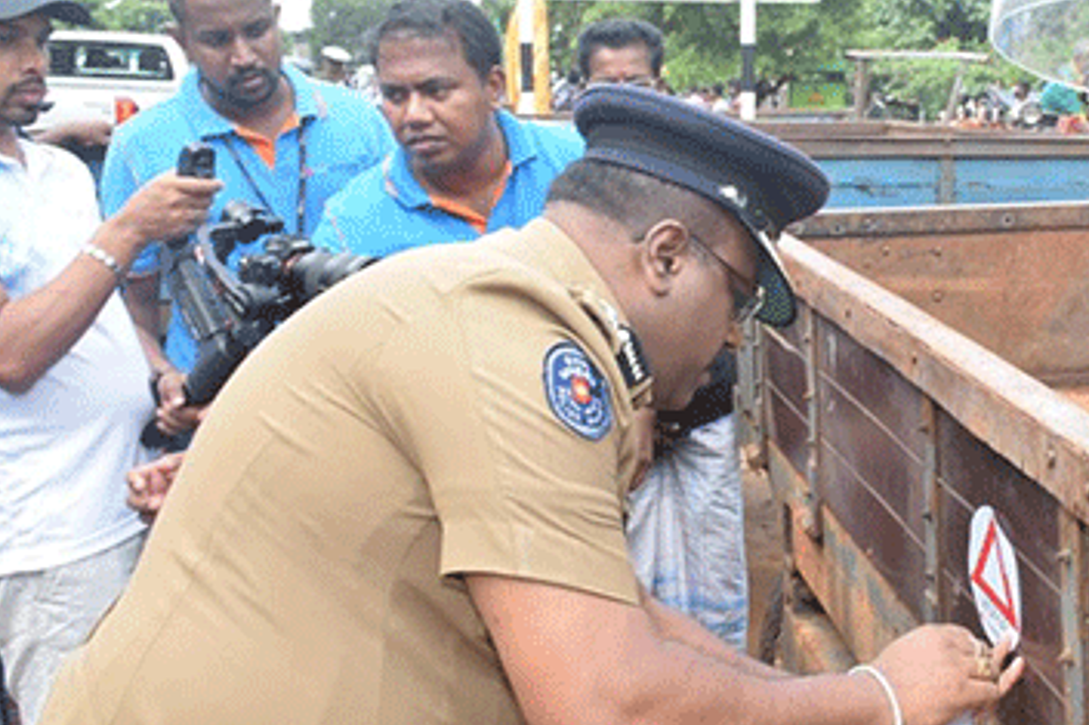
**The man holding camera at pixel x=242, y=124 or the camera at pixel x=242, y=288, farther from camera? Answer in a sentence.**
When the man holding camera at pixel x=242, y=124 and the camera at pixel x=242, y=288 are compared by camera distance, the farther is the man holding camera.

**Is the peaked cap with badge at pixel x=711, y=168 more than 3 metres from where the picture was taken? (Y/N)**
N

